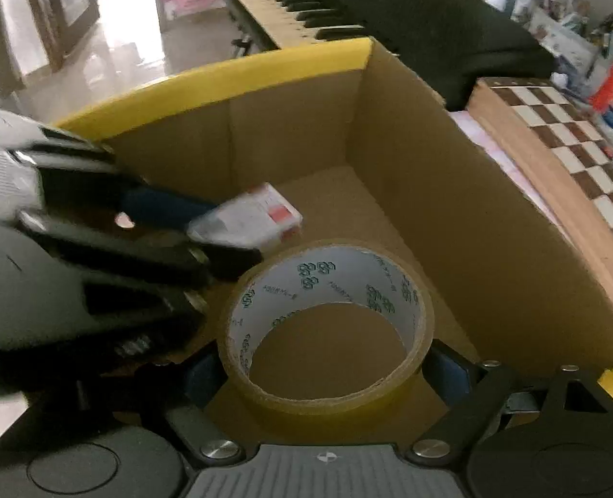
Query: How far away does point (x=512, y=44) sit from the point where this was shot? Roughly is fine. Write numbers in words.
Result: three hundred fifty-nine millimetres
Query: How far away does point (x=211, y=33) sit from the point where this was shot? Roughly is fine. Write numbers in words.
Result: one thousand eight hundred eighty-four millimetres
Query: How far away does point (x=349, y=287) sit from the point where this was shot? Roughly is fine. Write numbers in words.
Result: one hundred sixty-one millimetres
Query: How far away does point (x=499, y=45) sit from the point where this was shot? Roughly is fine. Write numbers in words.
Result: three hundred fifty-seven millimetres
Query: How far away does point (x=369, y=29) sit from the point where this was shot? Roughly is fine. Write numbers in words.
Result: four hundred fifteen millimetres
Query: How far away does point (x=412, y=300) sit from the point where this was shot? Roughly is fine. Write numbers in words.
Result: one hundred thirty-two millimetres
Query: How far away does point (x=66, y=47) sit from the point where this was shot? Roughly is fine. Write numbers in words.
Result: one thousand eight hundred twenty-two millimetres
